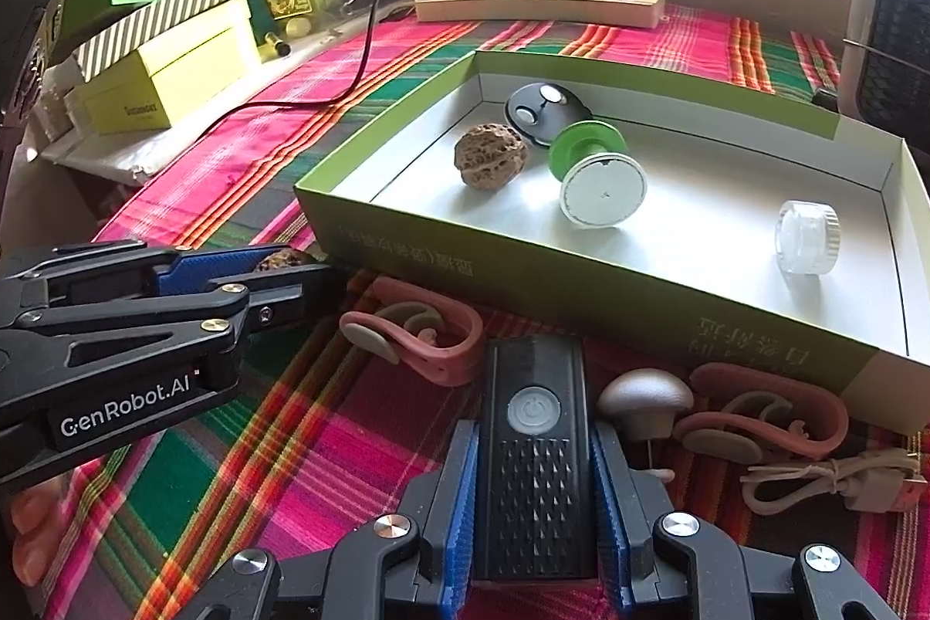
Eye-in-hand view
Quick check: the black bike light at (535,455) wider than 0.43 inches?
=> yes
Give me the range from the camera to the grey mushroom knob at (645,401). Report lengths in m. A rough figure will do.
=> about 0.11 meters
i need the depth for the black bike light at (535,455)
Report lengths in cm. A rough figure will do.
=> about 11 centimeters
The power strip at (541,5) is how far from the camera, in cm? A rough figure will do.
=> about 38 centimeters
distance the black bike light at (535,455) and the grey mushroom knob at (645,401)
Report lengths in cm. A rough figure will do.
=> about 3 centimeters
